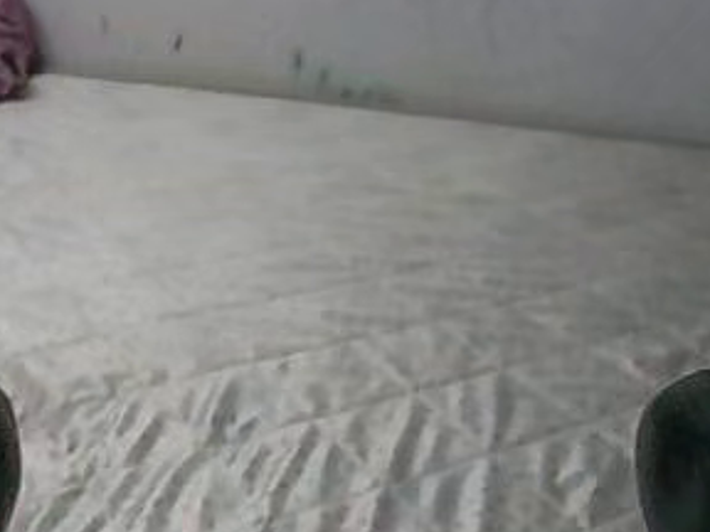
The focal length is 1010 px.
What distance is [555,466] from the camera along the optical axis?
75.1 centimetres

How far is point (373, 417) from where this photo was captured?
31.01 inches

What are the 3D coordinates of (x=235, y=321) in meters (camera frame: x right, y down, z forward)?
(-0.109, 0.051, 0.907)

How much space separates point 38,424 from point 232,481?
16.3 centimetres

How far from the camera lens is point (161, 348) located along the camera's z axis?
33.63 inches

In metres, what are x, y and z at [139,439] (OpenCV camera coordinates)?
(-0.162, 0.130, 0.738)

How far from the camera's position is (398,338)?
2.958 feet

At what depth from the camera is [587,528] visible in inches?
27.18

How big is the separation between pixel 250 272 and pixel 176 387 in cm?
21.6

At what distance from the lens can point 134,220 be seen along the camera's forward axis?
1087 mm

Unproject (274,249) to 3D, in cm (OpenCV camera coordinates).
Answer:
(-8.4, -1.6, 104.5)

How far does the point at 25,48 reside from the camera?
1484 mm

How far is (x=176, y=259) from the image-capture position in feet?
3.305

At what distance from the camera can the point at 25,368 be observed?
810 millimetres

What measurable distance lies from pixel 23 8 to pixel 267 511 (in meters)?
1.089
